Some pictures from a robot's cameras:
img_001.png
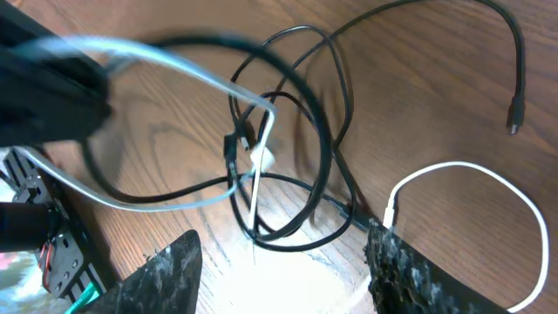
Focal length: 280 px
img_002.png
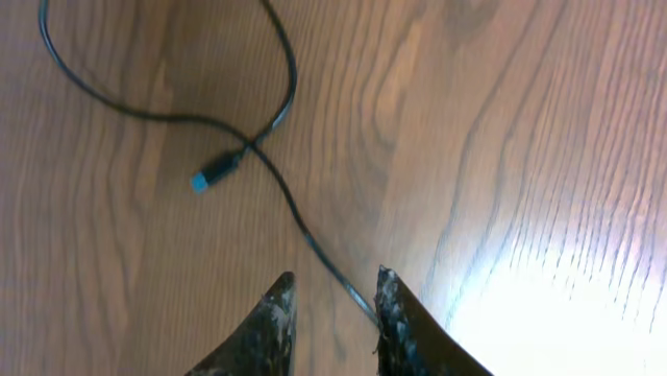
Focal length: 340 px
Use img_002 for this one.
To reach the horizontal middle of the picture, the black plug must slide right.
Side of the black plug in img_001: right.
